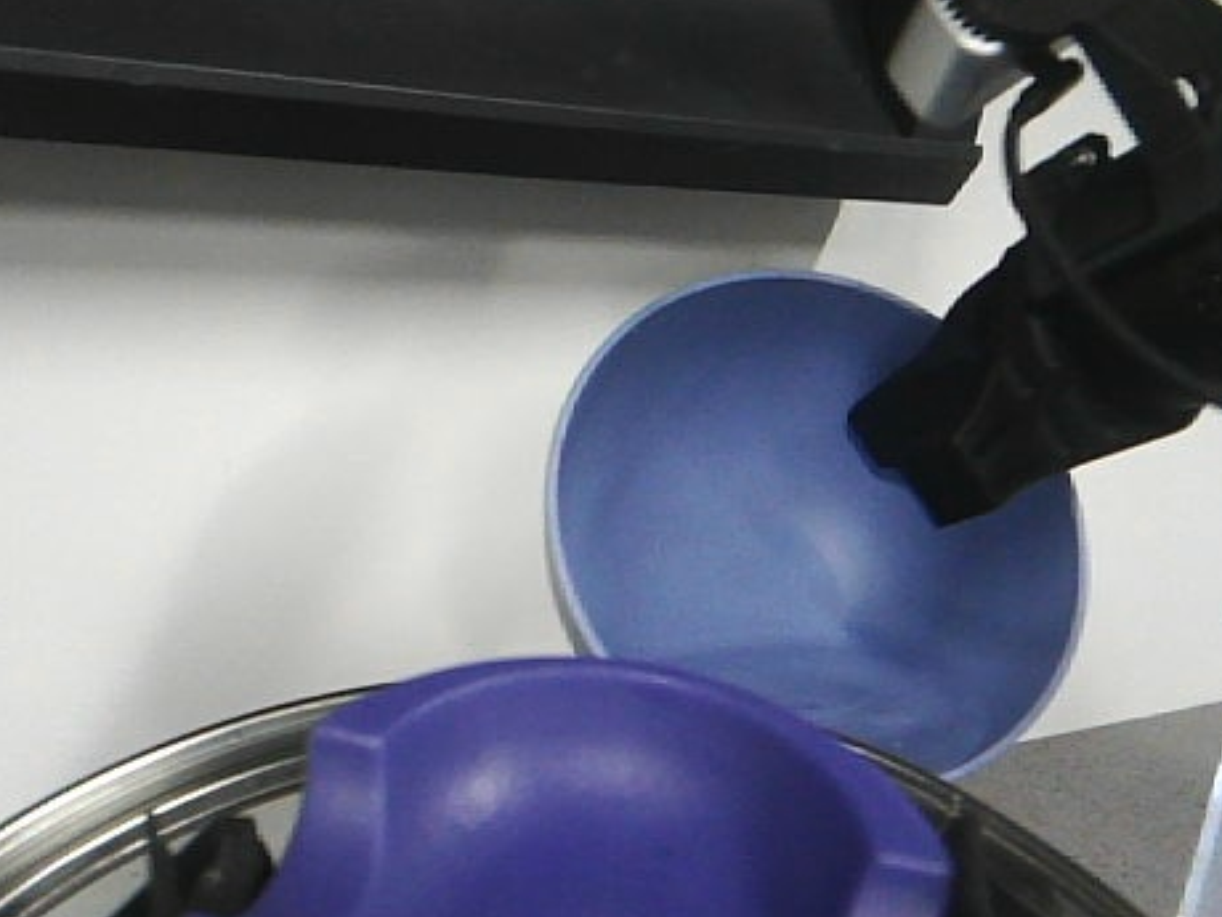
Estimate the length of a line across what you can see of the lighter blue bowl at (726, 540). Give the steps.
Actual size ≈ 14.1 cm
Opposite edges: (563, 413), (1081, 589)
Size in the image = sqrt((1081 - 563)^2 + (589 - 413)^2) = 547 px
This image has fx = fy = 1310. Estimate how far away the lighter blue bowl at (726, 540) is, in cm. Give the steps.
Depth = focal length * actual size / size in the image = 1310 * 14.1 / 547 = 33.8 cm
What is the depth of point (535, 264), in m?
0.508
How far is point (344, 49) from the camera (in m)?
0.394
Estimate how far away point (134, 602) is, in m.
0.479
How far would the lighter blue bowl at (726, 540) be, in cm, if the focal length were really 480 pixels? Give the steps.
Depth = focal length * actual size / size in the image = 480 * 14.1 / 547 = 12.4 cm
